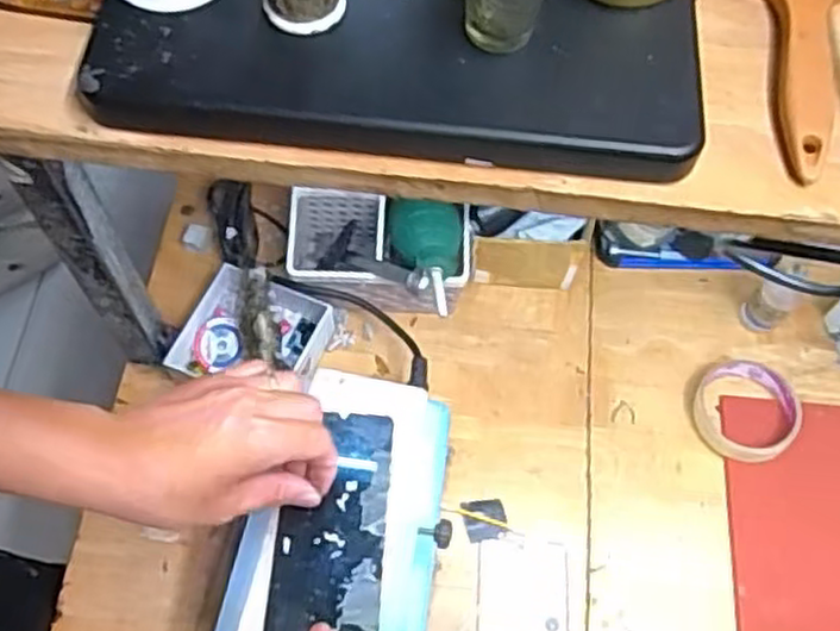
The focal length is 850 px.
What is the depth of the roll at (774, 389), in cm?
73.5
